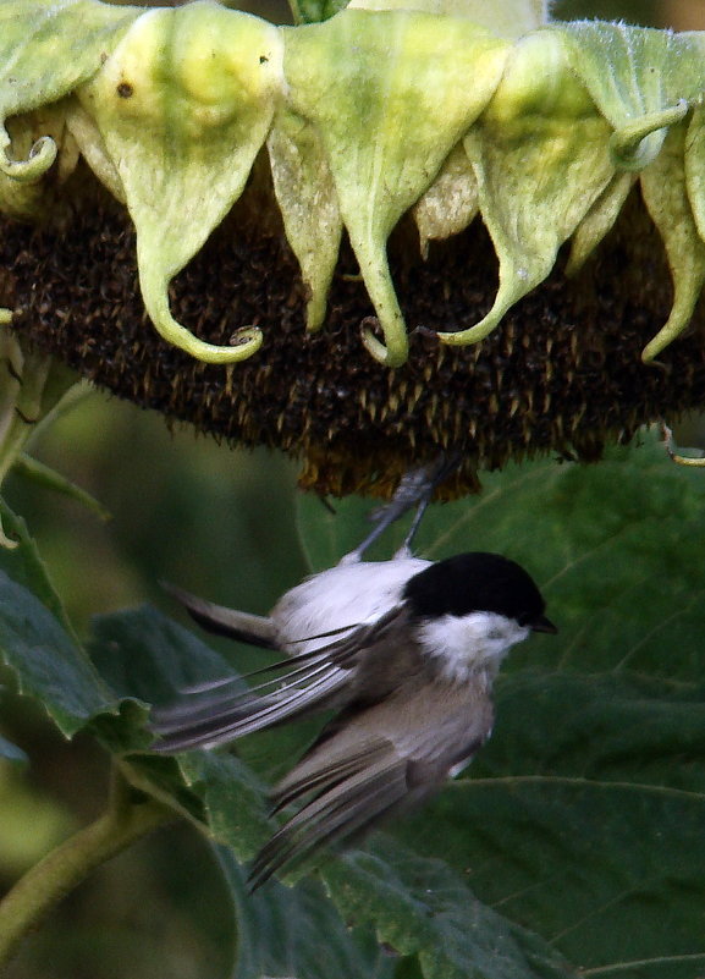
Input: Estimate the bird near (372, 688)'s real width, not how big it looks in the image.
Output: 0.054 m
Input: Tell me how far into the scene the yellow-green petal near (387, 122) sits, measured from the camera.
Output: 0.427 m
Input: What is the distance between the camera and the bird near (372, 688)?
Output: 0.542 m
